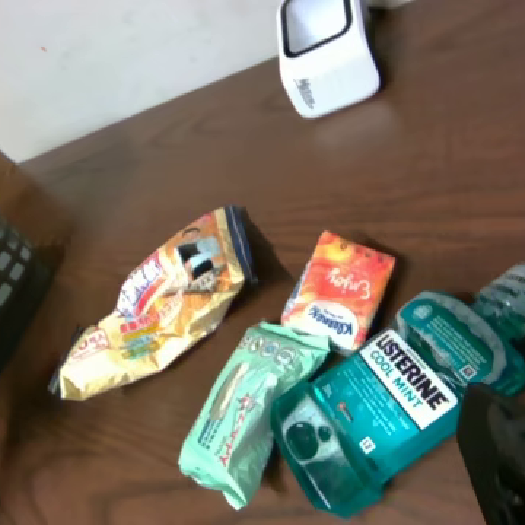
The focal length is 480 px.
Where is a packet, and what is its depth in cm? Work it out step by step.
Pixel: (277, 356)
Edge pixels: (209, 487), (291, 331)
Size in the image = √((291 − 209)² + (487 − 331)²) = 176 px
Physical size ≈ 11.2 cm
Depth = focal length × physical size ÷ size in the image = 480 × 11.2 ÷ 176 = 30.5 cm
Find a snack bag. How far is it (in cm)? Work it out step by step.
Pixel: (180, 289)
Edge pixels: (61, 393), (245, 240)
Size in the image = √((245 − 61)² + (393 − 240)²) = 239 px
Physical size ≈ 19.2 cm
Depth = focal length × physical size ÷ size in the image = 480 × 19.2 ÷ 239 = 38.6 cm
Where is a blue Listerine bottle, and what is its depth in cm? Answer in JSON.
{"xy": [359, 422], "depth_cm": 25.0}
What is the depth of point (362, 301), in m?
0.30
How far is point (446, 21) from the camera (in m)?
0.46
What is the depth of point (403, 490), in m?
0.25
